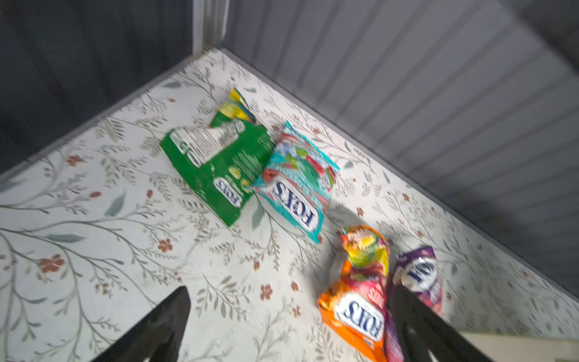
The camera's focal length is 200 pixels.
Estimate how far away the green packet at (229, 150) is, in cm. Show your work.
Real size ≈ 12.5 cm
Opposite edges: (190, 187), (256, 125)
Size in pixels = √((256 − 190)² + (187 − 125)²) = 91 px
Depth = focal length × real size ÷ size in pixels = 200 × 12.5 ÷ 91 = 27.5 cm
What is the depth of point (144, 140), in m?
0.27
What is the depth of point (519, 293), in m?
0.45
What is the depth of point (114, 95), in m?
0.32
